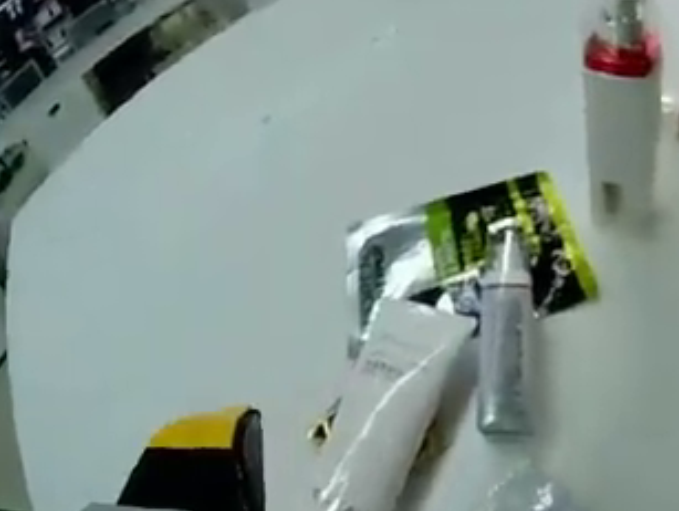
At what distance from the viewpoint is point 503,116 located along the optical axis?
1.270 ft

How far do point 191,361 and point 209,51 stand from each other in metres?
0.771

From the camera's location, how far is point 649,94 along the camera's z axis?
185mm

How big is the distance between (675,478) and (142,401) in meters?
0.374

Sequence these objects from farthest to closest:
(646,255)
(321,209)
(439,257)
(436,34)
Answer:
(436,34)
(321,209)
(439,257)
(646,255)

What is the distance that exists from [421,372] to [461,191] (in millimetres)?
165

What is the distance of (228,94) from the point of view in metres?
0.683

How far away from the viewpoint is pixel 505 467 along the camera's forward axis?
213 mm

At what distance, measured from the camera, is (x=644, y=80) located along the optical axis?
17.9cm

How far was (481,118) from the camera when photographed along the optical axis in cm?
39.7

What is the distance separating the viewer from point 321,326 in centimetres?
32.4

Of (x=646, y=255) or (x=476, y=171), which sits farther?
(x=476, y=171)

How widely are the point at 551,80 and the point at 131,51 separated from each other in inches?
121.15

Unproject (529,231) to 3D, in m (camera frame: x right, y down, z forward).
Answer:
(0.126, -0.016, 0.294)

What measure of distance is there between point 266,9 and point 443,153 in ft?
2.681

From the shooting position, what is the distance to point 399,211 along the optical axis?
14.25 inches

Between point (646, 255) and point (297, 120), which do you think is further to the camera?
point (297, 120)

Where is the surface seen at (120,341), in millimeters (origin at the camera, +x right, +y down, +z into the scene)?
(-220, 83, 416)

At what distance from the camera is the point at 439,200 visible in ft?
1.138

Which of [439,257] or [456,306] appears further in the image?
[439,257]

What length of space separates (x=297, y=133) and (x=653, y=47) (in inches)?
15.28

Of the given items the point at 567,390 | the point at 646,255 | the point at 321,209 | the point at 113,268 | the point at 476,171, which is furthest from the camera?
the point at 113,268

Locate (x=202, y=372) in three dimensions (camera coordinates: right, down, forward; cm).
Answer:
(-11.1, 8.8, 34.6)
